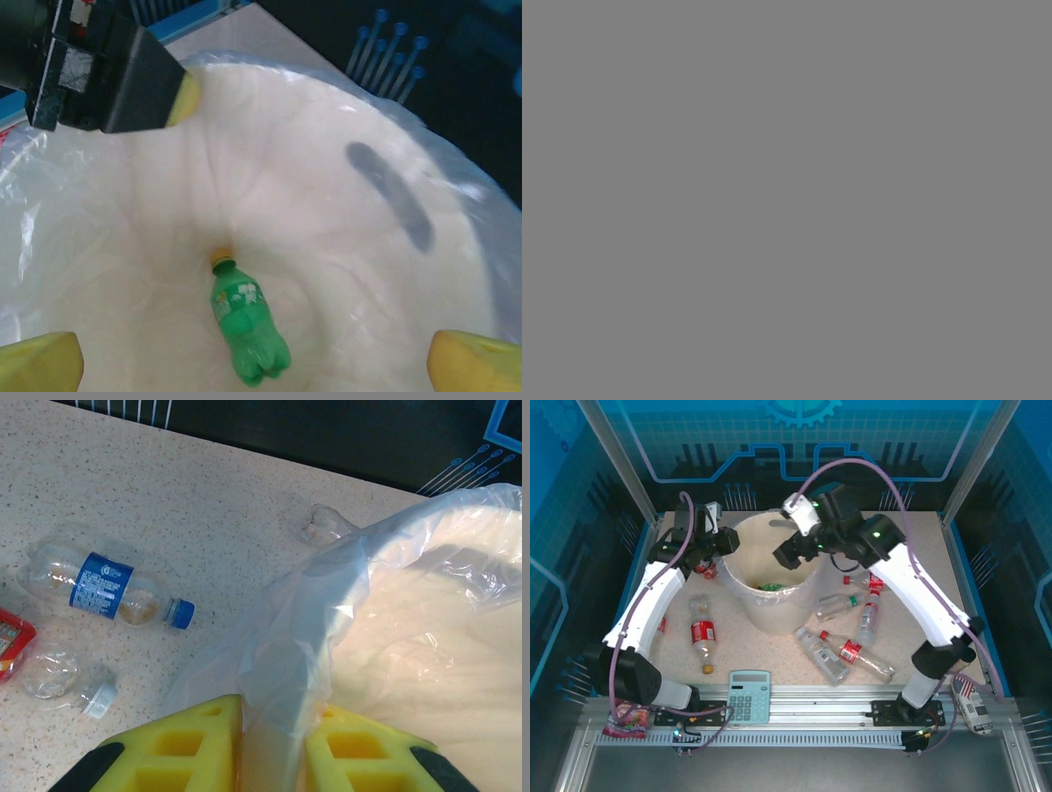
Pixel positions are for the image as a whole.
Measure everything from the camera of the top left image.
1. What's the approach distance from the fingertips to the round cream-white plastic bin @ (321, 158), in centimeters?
19.6 centimeters.
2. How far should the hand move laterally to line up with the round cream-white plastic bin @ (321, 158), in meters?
0.053 meters right.
